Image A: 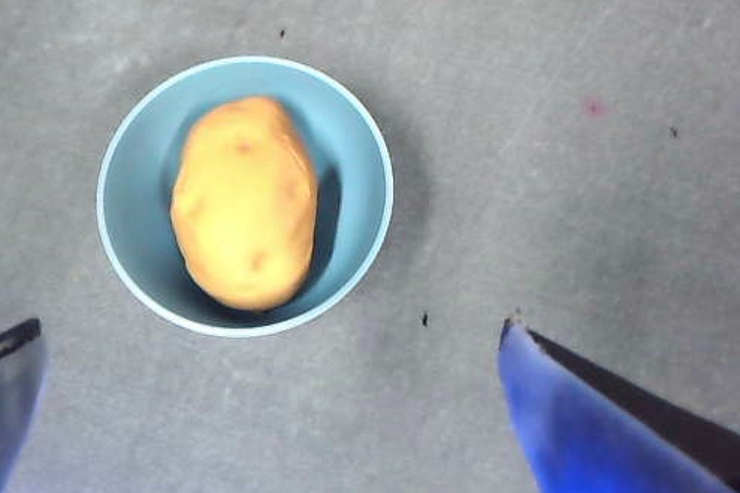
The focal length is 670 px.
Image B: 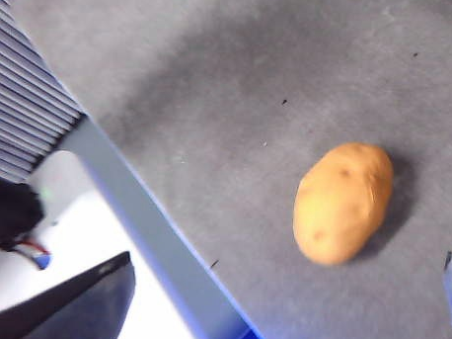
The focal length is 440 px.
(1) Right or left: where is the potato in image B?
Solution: right
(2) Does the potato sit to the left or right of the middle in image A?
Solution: left
